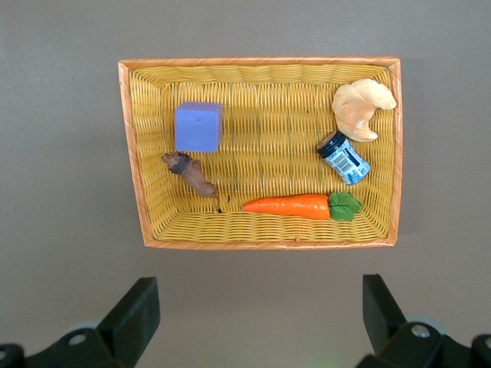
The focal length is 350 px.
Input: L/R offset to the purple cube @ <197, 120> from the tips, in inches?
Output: Left by 4.3 in.
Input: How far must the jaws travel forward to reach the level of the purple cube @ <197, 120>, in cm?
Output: Approximately 34.4 cm.
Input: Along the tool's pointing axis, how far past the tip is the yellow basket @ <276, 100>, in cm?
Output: Approximately 39.4 cm.
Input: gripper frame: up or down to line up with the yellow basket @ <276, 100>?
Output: Up.
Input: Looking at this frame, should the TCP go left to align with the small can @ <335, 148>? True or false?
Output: False.
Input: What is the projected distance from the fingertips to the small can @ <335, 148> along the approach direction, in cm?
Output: Approximately 36.1 cm.
